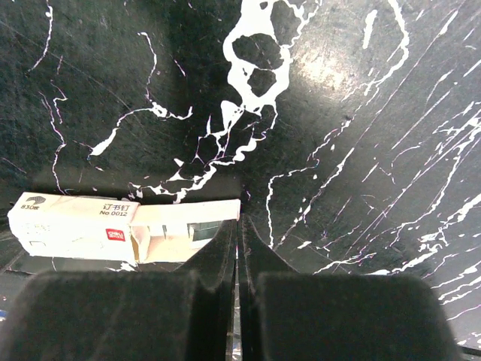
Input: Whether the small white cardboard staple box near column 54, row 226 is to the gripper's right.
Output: No
